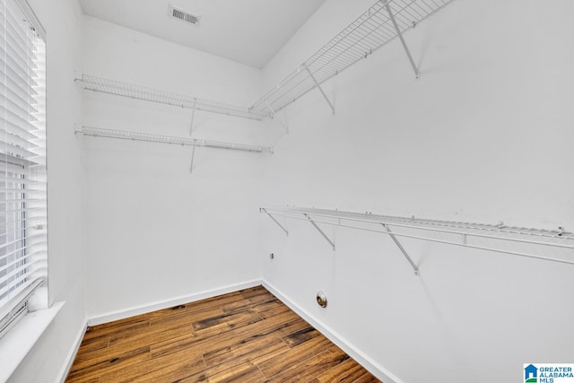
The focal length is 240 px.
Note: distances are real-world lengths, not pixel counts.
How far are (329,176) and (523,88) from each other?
3.64 feet

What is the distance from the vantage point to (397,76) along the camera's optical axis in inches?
52.3

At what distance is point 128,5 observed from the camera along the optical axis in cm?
188

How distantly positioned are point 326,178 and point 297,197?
443 millimetres

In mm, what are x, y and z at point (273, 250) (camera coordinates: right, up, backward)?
(-153, -651, -2600)

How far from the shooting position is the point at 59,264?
1.38 metres

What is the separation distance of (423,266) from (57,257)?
79.5 inches

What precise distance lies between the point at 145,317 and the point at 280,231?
4.71 ft

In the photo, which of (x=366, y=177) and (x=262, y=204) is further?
(x=262, y=204)

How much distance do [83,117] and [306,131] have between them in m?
1.86

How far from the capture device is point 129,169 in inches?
84.0

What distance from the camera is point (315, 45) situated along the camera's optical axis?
1979 mm

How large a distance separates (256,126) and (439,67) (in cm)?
199

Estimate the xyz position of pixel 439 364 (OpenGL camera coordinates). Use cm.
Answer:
(74, -84, -114)

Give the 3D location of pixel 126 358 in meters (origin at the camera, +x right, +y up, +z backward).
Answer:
(-1.10, -1.14, -1.61)

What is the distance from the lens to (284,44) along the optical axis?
237cm

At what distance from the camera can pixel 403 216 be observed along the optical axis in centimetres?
130

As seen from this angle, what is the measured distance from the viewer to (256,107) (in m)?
2.68

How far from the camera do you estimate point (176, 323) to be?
2.03 m

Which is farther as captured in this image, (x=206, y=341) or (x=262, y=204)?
(x=262, y=204)

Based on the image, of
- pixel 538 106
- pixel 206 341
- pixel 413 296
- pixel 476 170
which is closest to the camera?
pixel 538 106

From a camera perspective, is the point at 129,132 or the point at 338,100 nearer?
the point at 338,100

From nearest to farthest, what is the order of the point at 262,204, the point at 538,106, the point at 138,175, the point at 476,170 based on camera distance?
the point at 538,106, the point at 476,170, the point at 138,175, the point at 262,204
